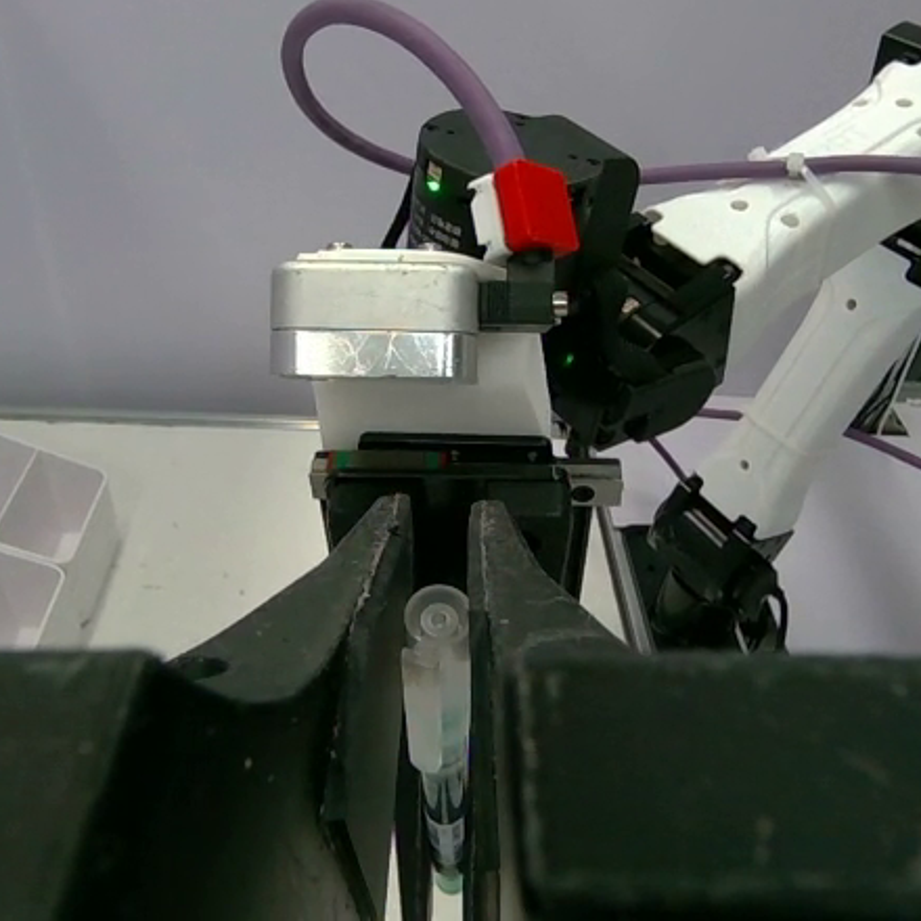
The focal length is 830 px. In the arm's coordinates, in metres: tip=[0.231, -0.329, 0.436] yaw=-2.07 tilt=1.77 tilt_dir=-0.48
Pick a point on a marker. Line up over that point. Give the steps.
Marker: at (434, 660)
Where the gripper would land: (421, 760)
Offset right in the image ≈ 0.000 m
Offset up in the image ≈ -0.017 m (as if seen from straight overhead; perspective puts the point's pixel above the landing spot)
Image right, in the arm's axes = (cos(yaw), sin(yaw)) = (cos(-2.07), sin(-2.07)) = (-0.479, -0.878)
Image up, in the arm's axes = (-sin(yaw), cos(yaw)) = (0.878, -0.479)
Move = offset right × image right + offset up × image up = 0.000 × (-0.479, -0.878) + (-0.017) × (0.878, -0.479) = (-0.015, 0.008) m
New position = tip + move = (0.231, -0.329) + (-0.015, 0.008) = (0.216, -0.321) m
Distance to move = √((-0.015)² + 0.008²) = 0.017 m
Already lined up (within 0.02 m)? 0.017 < 0.02, so yes
